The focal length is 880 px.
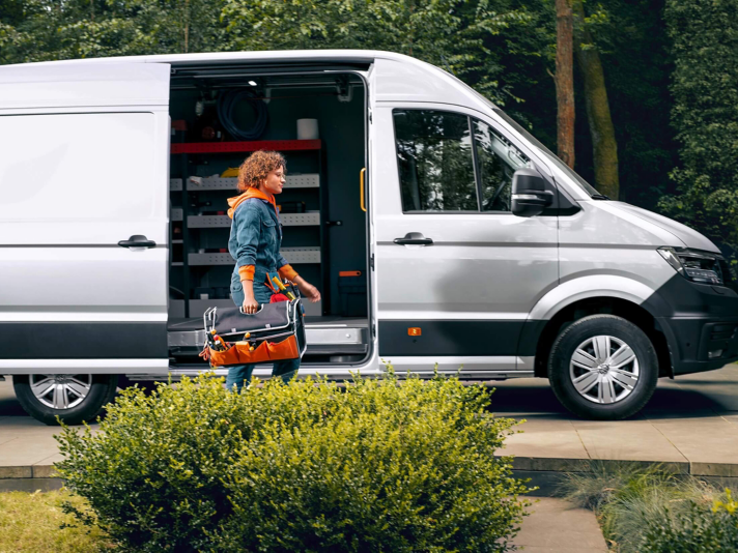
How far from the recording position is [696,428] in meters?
6.13

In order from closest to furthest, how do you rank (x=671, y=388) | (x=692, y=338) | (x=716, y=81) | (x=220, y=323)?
1. (x=220, y=323)
2. (x=692, y=338)
3. (x=671, y=388)
4. (x=716, y=81)

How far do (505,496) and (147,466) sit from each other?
1438 millimetres

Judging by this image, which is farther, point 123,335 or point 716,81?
point 716,81

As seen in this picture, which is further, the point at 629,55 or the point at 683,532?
the point at 629,55

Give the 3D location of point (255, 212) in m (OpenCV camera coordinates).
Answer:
(-0.69, -0.39, 5.37)

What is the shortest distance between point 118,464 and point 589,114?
15.9 metres

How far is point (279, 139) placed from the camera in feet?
32.9

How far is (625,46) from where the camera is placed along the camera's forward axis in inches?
808

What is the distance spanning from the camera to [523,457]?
505 cm

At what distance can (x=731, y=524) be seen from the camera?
3.05 metres

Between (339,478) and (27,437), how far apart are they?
3.82 meters

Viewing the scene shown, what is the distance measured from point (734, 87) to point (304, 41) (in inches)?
341

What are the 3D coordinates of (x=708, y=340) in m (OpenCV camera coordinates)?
(2.46, 0.46, 6.40)

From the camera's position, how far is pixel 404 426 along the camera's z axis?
3594 mm

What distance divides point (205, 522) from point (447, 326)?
320 centimetres

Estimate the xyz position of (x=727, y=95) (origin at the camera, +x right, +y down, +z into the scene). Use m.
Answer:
(6.85, -3.46, 16.86)

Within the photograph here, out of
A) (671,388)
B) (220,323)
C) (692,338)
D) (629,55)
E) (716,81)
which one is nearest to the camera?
(220,323)

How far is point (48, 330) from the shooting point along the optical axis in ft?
21.2

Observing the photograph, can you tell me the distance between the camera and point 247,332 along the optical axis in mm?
5170

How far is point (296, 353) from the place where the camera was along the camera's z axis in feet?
17.3

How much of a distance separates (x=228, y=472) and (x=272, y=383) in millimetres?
608

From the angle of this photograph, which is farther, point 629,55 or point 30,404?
point 629,55
